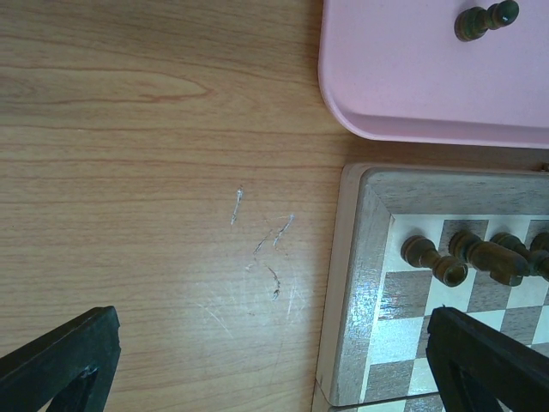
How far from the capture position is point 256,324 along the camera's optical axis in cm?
20.0

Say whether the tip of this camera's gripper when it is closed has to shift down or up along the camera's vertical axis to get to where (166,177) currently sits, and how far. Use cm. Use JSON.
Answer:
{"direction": "up", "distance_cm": 4.9}

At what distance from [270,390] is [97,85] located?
0.659 feet

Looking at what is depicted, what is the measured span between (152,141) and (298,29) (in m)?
0.088

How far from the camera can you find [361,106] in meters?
0.177

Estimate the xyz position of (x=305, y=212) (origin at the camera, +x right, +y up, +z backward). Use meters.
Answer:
(0.019, -0.003, -0.188)

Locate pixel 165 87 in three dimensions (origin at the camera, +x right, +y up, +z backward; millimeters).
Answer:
(-49, 55, -154)

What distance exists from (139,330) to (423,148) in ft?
0.629

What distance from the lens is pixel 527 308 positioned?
216 mm

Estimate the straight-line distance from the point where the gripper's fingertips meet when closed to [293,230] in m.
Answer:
0.098

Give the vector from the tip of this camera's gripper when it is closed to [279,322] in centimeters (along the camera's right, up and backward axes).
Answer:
(0.4, -3.5, -10.8)

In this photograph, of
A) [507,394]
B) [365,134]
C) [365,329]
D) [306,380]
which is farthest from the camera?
[306,380]

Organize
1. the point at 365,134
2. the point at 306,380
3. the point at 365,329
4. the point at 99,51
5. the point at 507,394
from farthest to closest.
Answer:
1. the point at 306,380
2. the point at 365,329
3. the point at 365,134
4. the point at 99,51
5. the point at 507,394

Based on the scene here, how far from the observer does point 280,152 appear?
176 mm

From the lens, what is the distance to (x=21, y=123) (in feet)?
0.474

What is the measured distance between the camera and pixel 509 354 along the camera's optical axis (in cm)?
6.4

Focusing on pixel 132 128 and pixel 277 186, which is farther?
pixel 277 186

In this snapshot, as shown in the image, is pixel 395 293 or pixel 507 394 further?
pixel 395 293

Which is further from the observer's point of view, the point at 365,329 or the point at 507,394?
the point at 365,329

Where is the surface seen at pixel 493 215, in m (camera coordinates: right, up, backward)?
(0.127, -0.004, -0.189)

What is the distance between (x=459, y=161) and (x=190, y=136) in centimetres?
15.9

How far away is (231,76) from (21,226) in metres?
0.121

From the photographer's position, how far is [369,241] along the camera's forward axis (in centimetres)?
17.4

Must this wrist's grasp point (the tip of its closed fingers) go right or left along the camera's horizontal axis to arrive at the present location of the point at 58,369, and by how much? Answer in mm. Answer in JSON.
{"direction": "left", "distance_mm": 46}

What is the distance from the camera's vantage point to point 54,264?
0.537 ft

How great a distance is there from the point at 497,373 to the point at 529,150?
20.3 cm

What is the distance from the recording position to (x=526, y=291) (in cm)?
21.2
